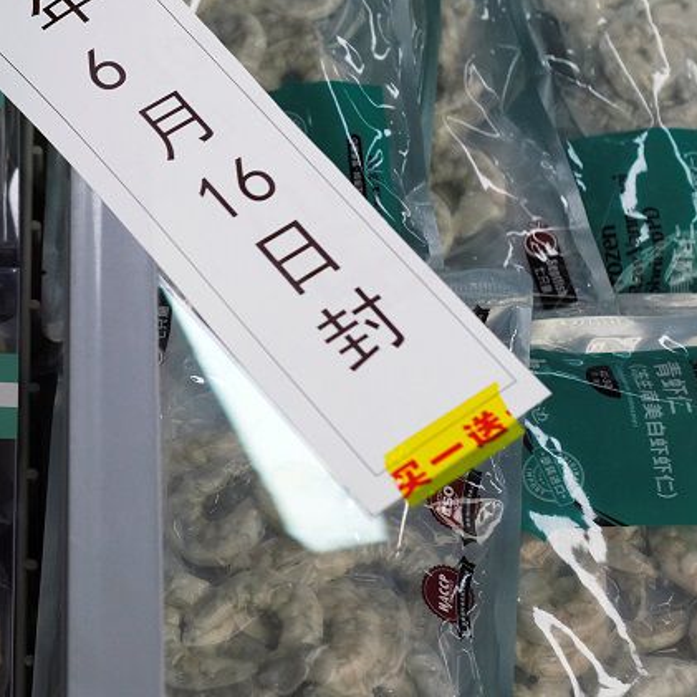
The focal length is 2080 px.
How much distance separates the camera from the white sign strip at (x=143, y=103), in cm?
81.1 centimetres.
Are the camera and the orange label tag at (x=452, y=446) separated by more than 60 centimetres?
Yes.
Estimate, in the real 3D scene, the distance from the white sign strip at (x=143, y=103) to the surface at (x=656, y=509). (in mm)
377 millimetres.
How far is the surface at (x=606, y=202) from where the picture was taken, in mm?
1137 millimetres.
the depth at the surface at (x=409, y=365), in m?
0.764 metres.
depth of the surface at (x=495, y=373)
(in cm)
76.2 centimetres.
